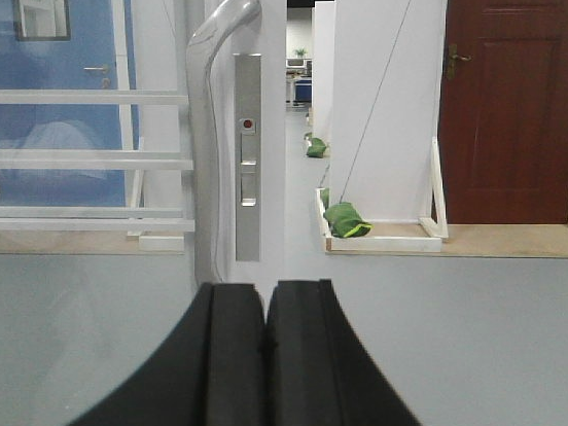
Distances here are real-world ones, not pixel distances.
**How far would I have to move to get from point (x=49, y=181) to point (x=166, y=127) in a straight line?**
About 14.2 centimeters.

**Compared to point (x=253, y=201), how much farther from the lens is point (x=538, y=370)?**
About 125.7 centimeters.

**depth check: point (x=49, y=181) vs point (x=460, y=244), which is farther**
Point (x=460, y=244).

**How far is point (x=460, y=244) from point (x=253, y=201)?**
About 258.7 centimeters.

**Depth reading at point (x=166, y=127)?**
About 50.4 centimeters.

**For this image, determine the depth of point (x=51, y=153).**
About 52.3 centimeters.

**Is point (x=106, y=188) less than 100 centimeters from the camera?**
Yes.

